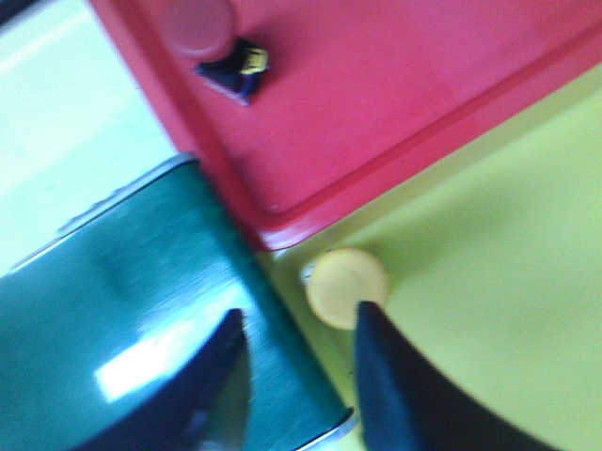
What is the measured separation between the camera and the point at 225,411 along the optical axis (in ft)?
0.29

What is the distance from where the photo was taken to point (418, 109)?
0.29 metres

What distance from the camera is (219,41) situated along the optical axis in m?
0.23

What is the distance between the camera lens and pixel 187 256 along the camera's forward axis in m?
0.23

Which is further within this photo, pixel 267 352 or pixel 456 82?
pixel 456 82

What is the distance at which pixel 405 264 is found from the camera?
286 mm

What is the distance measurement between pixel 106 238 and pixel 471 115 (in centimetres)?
20.5

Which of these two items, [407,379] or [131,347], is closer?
[407,379]

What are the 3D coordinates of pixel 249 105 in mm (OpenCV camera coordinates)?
(-32, -71, 302)

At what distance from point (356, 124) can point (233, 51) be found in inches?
3.53

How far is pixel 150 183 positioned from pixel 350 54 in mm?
153

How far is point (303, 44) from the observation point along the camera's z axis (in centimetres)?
30.1

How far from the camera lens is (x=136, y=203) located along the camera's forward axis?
0.23m

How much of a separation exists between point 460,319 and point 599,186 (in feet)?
0.37

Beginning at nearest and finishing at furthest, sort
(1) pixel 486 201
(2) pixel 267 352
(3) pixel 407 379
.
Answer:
(3) pixel 407 379
(2) pixel 267 352
(1) pixel 486 201

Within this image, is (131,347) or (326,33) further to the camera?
(326,33)

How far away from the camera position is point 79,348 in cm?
23.2

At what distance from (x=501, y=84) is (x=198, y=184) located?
0.622 feet

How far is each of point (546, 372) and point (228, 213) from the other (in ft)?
0.68

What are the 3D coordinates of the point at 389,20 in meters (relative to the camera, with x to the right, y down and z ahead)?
(0.058, -0.123, 0.296)

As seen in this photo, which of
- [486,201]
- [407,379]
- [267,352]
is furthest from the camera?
[486,201]

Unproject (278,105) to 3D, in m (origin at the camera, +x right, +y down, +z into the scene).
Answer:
(-0.013, -0.071, 0.300)

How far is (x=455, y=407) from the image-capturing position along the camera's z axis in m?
0.07
